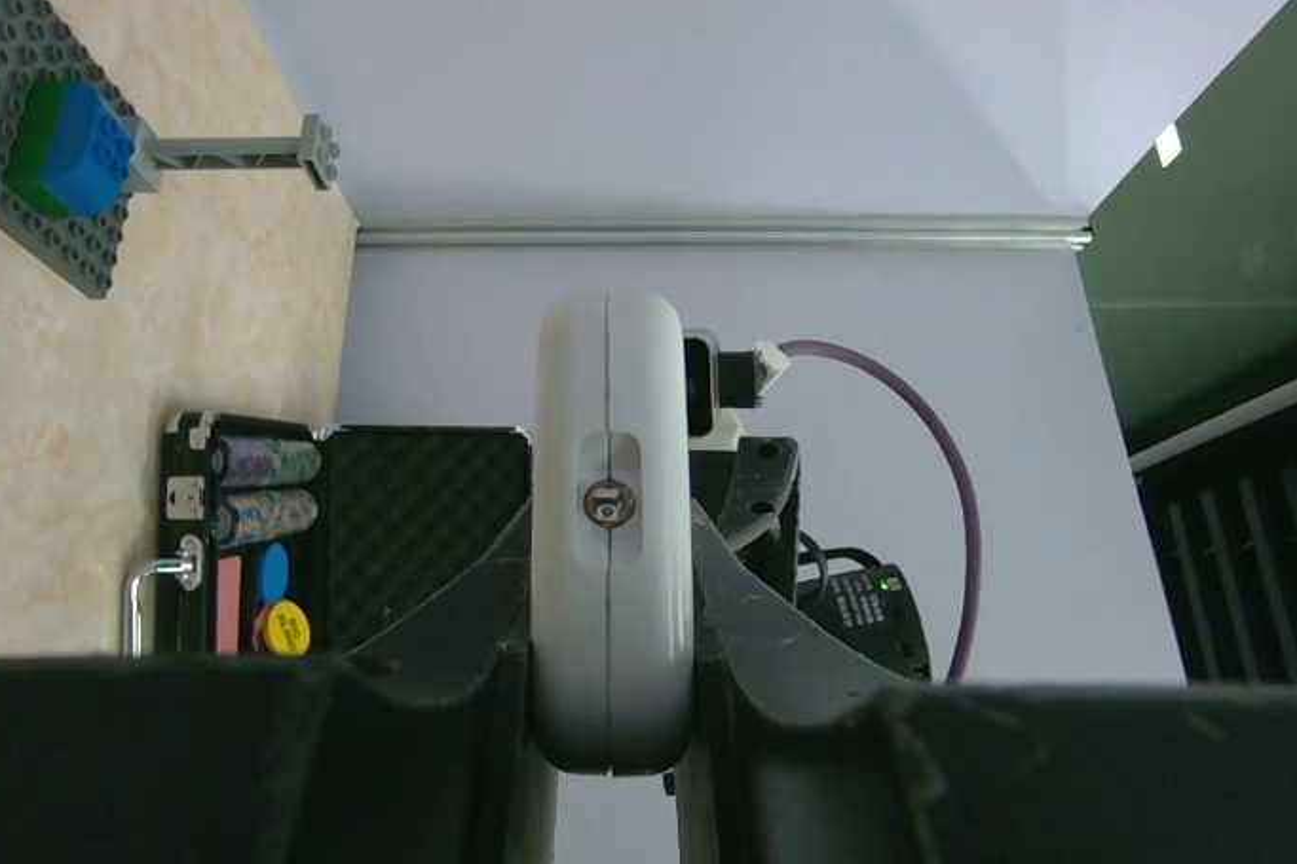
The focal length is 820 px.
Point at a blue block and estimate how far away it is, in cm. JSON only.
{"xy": [88, 160], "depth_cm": 41.4}
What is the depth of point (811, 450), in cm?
97.9
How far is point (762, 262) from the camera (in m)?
1.065
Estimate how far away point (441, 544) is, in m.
0.812
